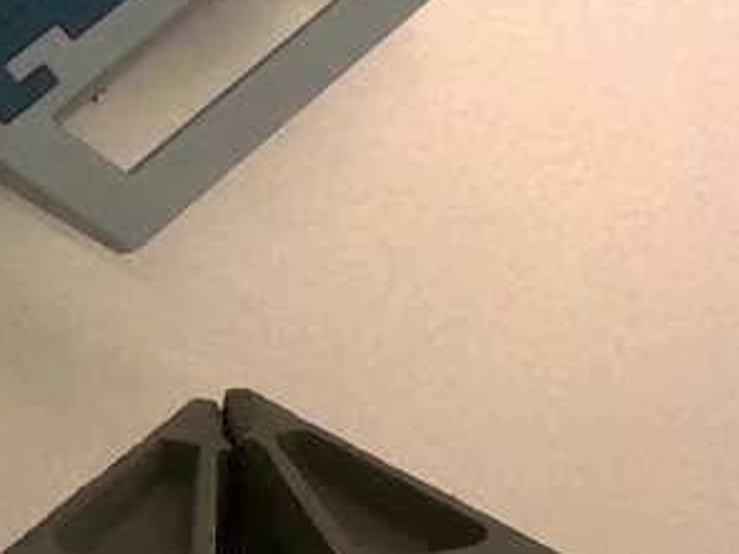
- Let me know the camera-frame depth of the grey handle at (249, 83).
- Its depth is about 10.0 inches.
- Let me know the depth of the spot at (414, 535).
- Its depth is about 3.8 inches.
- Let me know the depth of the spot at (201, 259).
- Its depth is about 13.3 inches.
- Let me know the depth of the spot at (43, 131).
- Its depth is about 9.2 inches.
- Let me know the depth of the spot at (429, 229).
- Its depth is about 14.5 inches.
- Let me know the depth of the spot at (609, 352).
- Its depth is about 15.6 inches.
